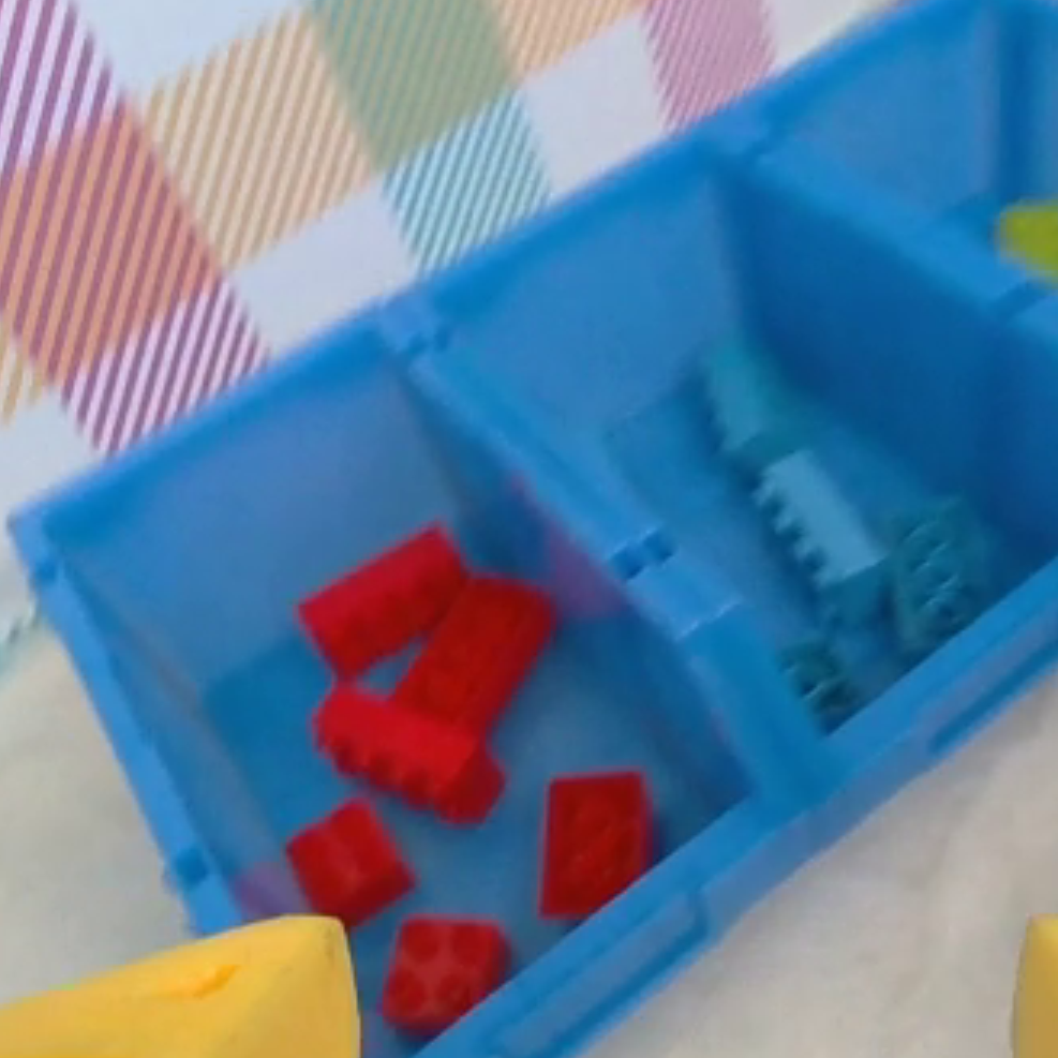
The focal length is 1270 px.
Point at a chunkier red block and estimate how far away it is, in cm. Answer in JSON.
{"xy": [602, 821], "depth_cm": 40.7}
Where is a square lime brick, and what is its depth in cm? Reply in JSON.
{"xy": [1037, 236], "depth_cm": 56.6}
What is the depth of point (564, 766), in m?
0.448
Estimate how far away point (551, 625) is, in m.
0.478
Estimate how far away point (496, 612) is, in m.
0.470
